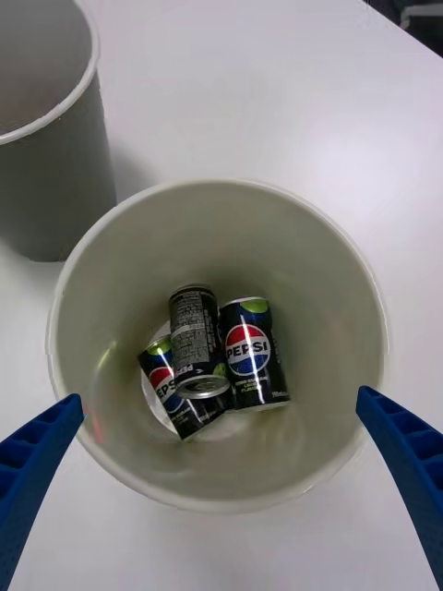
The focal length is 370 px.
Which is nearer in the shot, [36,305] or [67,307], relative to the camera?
[67,307]

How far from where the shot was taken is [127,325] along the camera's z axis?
0.343 meters

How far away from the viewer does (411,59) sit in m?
0.647

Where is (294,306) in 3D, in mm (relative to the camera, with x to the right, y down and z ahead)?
(70, 7, 332)

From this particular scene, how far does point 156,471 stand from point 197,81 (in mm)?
584

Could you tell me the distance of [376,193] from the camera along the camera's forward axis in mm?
536

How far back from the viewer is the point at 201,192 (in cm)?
25.8

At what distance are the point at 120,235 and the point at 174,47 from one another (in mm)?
518

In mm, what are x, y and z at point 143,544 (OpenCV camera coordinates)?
(-76, 251, 365)

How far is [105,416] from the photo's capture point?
0.243m

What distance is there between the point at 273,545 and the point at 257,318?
242 millimetres

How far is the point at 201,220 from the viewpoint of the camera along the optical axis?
28.4 cm

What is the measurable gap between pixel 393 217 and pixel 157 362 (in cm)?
39.8

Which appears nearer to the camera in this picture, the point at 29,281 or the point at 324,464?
the point at 324,464

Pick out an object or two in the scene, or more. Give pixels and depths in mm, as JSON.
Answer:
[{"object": "can", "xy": [252, 354], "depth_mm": 337}, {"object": "green bin", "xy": [111, 462], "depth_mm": 188}]

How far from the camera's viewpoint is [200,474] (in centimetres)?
24.2

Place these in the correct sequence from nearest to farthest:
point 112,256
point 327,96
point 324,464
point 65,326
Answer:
point 324,464, point 65,326, point 112,256, point 327,96

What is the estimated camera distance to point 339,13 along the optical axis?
0.675m
